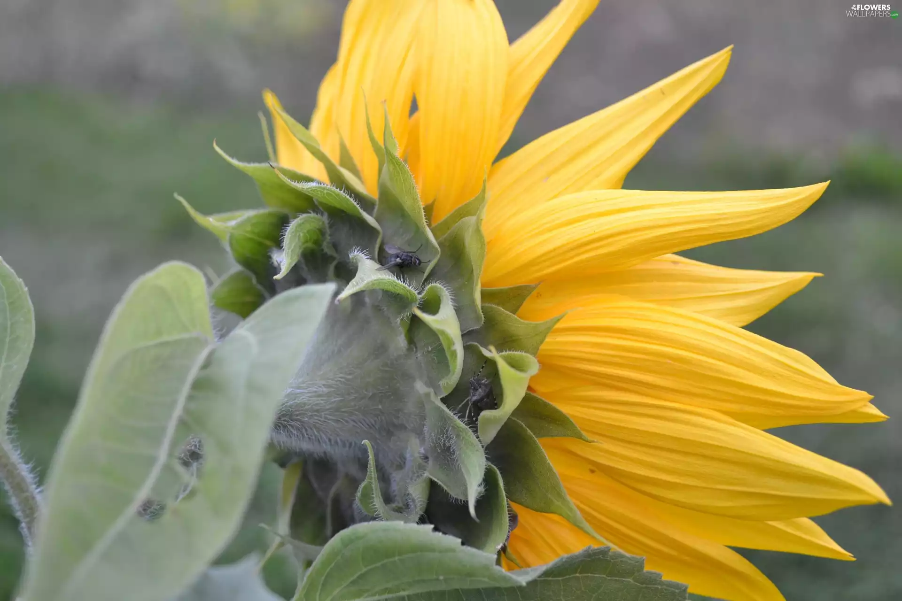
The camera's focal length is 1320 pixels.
What's the camera depth reading for the yellow petal at pixel (689,365)?

22.9 centimeters

Camera-to-green leaf at pixel (404,211) range?

23.7 centimeters

Give me the direct distance from the yellow petal at pixel (689,365) to the green leaf at pixel (404,211).

5.7 centimeters

